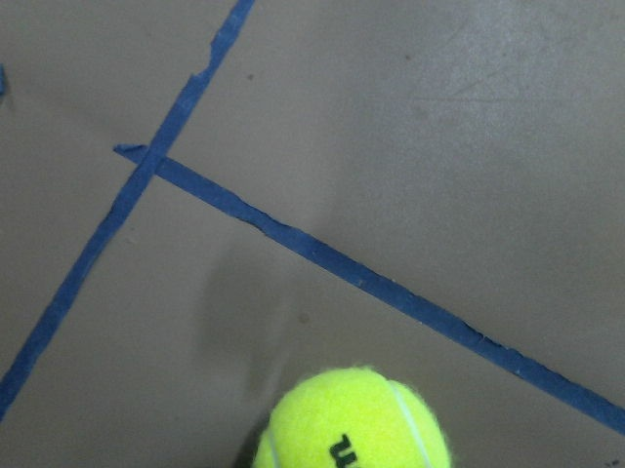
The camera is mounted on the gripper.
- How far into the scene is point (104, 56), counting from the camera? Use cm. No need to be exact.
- 22cm
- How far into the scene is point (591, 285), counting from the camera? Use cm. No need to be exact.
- 20cm
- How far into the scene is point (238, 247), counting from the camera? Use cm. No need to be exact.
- 21cm
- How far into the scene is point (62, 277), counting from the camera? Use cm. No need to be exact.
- 21cm
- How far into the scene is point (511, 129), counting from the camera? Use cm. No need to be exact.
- 21cm
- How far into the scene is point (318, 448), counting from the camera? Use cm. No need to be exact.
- 14cm
